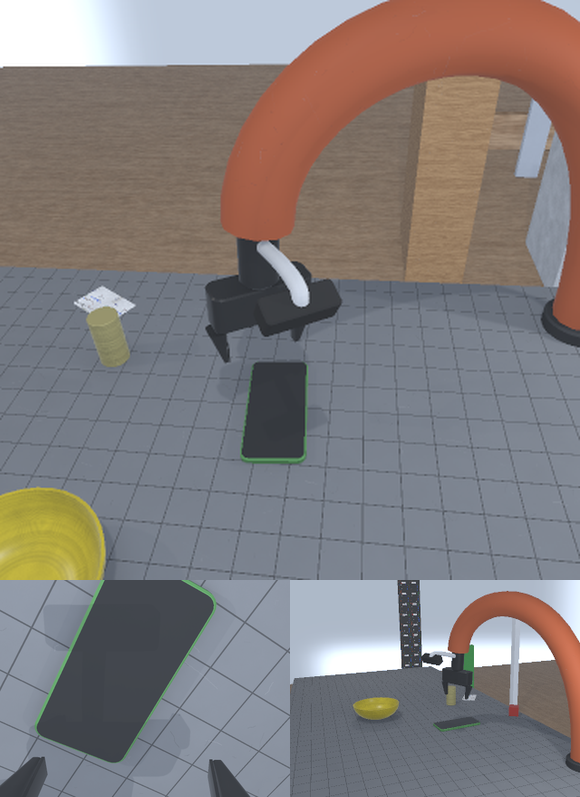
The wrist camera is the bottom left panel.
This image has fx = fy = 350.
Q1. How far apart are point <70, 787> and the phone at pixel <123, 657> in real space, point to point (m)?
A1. Roughly 0.131 meters

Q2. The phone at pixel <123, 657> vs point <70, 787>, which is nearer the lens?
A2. The phone at pixel <123, 657>

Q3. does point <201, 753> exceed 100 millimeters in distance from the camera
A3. Yes

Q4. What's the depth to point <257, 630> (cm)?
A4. Roughly 23.6 centimeters

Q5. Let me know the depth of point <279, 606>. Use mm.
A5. Roughly 229 millimeters

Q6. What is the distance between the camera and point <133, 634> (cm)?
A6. Roughly 22.9 centimeters

